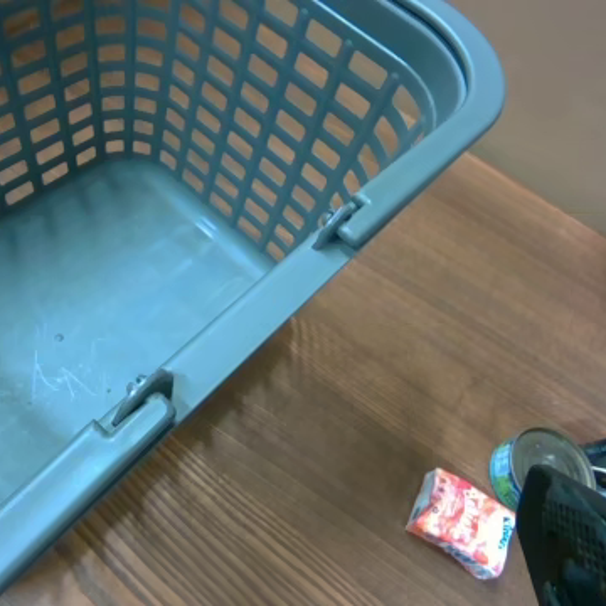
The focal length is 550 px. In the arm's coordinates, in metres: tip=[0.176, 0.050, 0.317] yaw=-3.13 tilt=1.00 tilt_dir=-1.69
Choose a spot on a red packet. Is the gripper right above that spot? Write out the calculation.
Red packet: pixel (460, 520)
Where the gripper would land: (153, 590)
Gap right in the image ≈ 0.223 m
Gap up in the image ≈ 0.047 m
Image right, in the arm's axes = (cos(yaw), sin(yaw)) = (cos(-3.13), sin(-3.13)) = (-1.000, -0.012)
Image up, in the arm's axes = (-sin(yaw), cos(yaw)) = (0.012, -1.000)
Move = gap right × image right + gap up × image up = 0.223 × (-1.000, -0.012) + 0.047 × (0.012, -1.000) = (-0.222, -0.050) m
Goal = tip + move = (0.176, 0.050) + (-0.222, -0.050) = (-0.046, 0.000) m
Distance to move = √((-0.222)² + (-0.050)²) = 0.228 m
Lined up (within 0.02 m)? 0.228 ≥ 0.02, so no
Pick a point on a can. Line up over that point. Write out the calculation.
Can: pixel (539, 446)
Where the gripper would land: (153, 590)
Gap right in the image ≈ 0.306 m
Gap up in the image ≈ 0.107 m
Image right, in the arm's axes = (cos(yaw), sin(yaw)) = (cos(-3.13), sin(-3.13)) = (-1.000, -0.012)
Image up, in the arm's axes = (-sin(yaw), cos(yaw)) = (0.012, -1.000)
Move = gap right × image right + gap up × image up = 0.306 × (-1.000, -0.012) + 0.107 × (0.012, -1.000) = (-0.305, -0.111) m
Goal = tip + move = (0.176, 0.050) + (-0.305, -0.111) = (-0.129, -0.061) m
Distance to move = √((-0.305)² + (-0.111)²) = 0.325 m
Lined up to begin with (within 0.02 m)? 0.325 ≥ 0.02, so no
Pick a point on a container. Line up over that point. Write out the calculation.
Container: pixel (46, 191)
Where the gripper would land: (153, 590)
Gap right in the image ≈ -0.120 m
Gap up in the image ≈ 0.304 m
Image right, in the arm's axes = (cos(yaw), sin(yaw)) = (cos(-3.13), sin(-3.13)) = (-1.000, -0.012)
Image up, in the arm's axes = (-sin(yaw), cos(yaw)) = (0.012, -1.000)
Move = gap right × image right + gap up × image up = -0.120 × (-1.000, -0.012) + 0.304 × (0.012, -1.000) = (0.124, -0.303) m
Goal = tip + move = (0.176, 0.050) + (0.124, -0.303) = (0.300, -0.253) m
Distance to move = √(0.124² + (-0.303)²) = 0.327 m
Lined up to begin with (within 0.02 m)? 0.327 ≥ 0.02, so no
